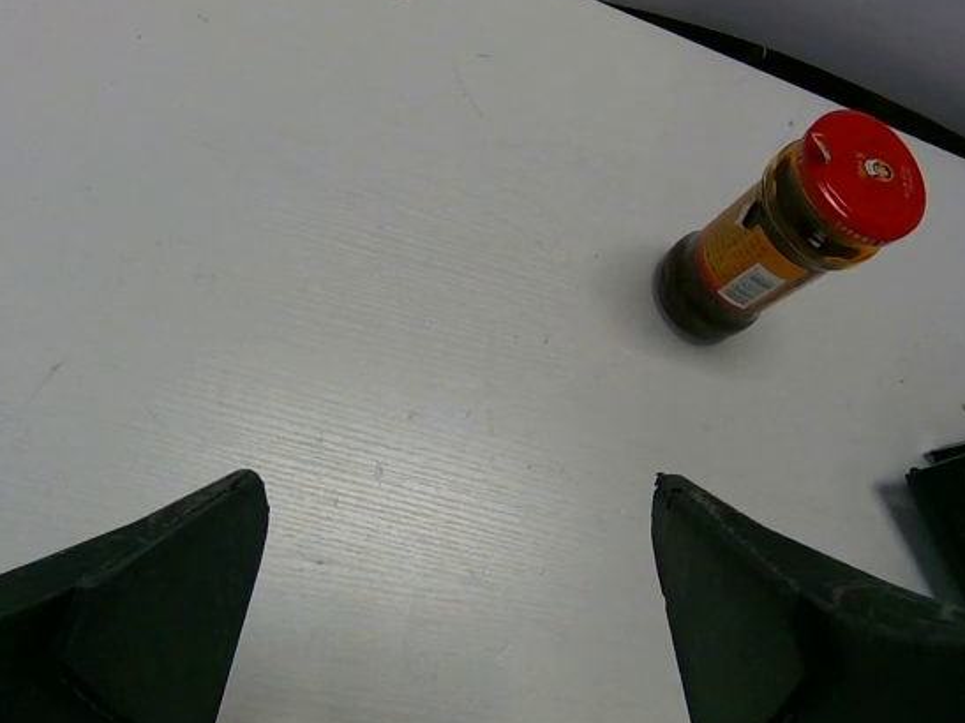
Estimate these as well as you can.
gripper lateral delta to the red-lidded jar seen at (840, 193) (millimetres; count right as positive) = +159
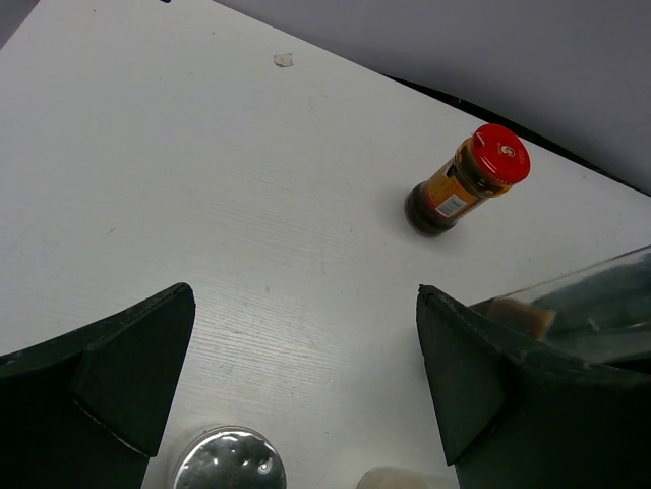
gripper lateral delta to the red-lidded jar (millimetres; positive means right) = +163
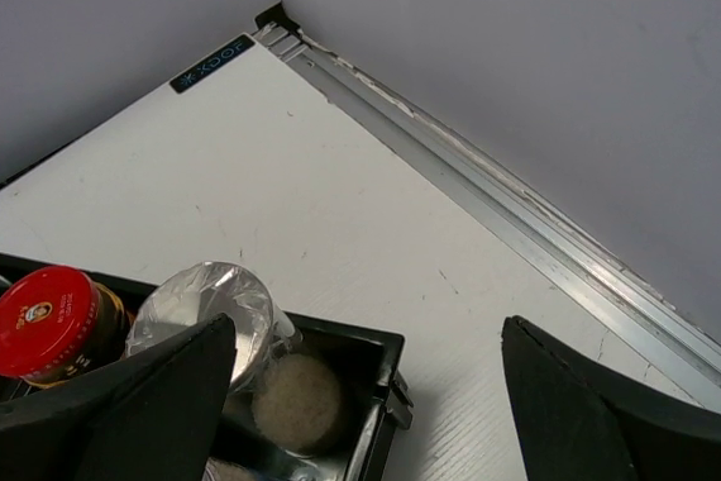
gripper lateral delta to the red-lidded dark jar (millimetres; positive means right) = -171
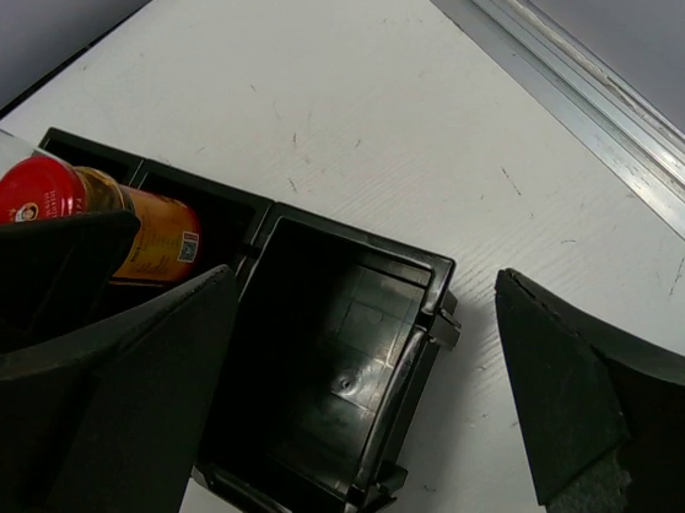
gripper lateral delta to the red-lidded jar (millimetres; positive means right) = -161
